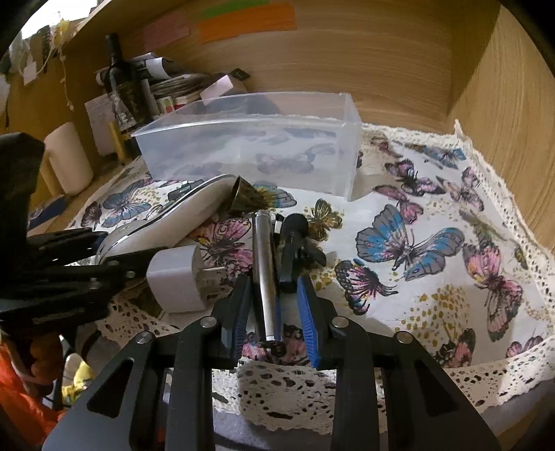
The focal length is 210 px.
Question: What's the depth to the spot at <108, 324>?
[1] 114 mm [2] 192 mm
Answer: 1

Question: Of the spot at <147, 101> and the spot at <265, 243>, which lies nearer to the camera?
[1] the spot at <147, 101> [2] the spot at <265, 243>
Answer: 2

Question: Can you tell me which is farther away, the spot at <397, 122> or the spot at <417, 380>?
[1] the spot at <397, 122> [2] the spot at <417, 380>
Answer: 1

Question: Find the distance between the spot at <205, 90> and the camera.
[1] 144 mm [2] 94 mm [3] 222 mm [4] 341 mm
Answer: 4

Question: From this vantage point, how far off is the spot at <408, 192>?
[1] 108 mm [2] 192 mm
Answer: 2

